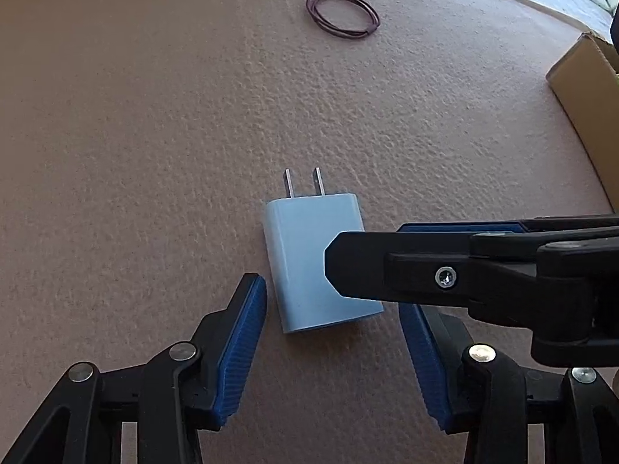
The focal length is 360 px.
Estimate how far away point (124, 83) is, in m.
0.15
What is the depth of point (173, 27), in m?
0.18
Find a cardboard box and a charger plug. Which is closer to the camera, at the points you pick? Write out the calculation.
Cardboard box: at (610, 129), depth ≈ 22.7 cm
Charger plug: at (300, 226), depth ≈ 12.5 cm
Depths: 12.5 < 22.7
Closer: charger plug
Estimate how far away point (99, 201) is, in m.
0.13
